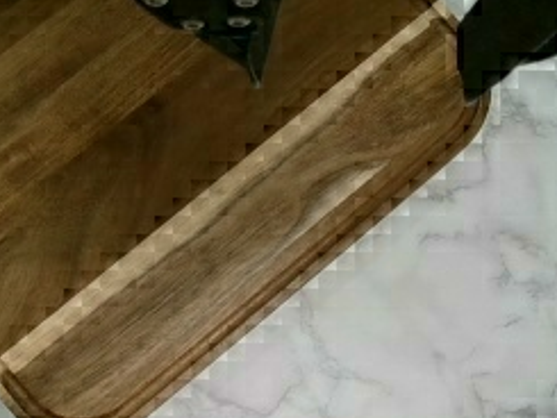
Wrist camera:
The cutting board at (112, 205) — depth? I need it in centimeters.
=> 45.6
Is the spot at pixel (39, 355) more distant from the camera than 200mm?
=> yes
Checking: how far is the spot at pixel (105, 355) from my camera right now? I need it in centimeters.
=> 44.3
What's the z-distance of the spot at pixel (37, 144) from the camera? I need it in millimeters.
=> 458
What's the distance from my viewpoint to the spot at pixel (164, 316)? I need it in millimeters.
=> 449
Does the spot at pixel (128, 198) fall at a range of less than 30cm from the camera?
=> no
